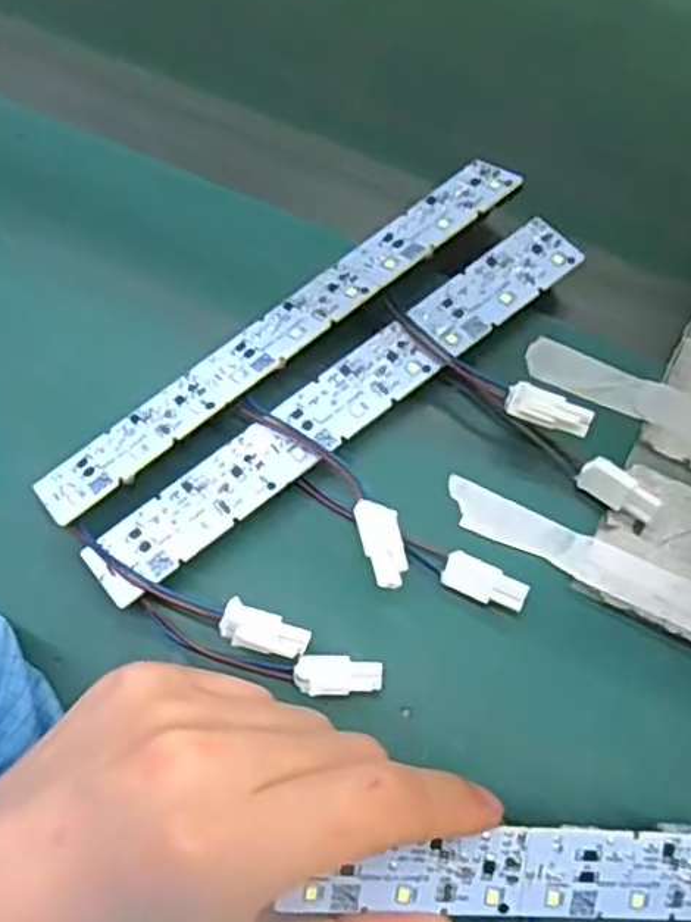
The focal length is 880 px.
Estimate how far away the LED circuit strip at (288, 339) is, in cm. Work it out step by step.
Edges: (45, 511), (509, 170)
True size: about 19.2 cm
Apparent size = sqrt((509 - 45)^2 + (511 - 170)^2) = 576 px
Depth = focal length * true size / apparent size = 880 * 19.2 / 576 = 29.3 cm
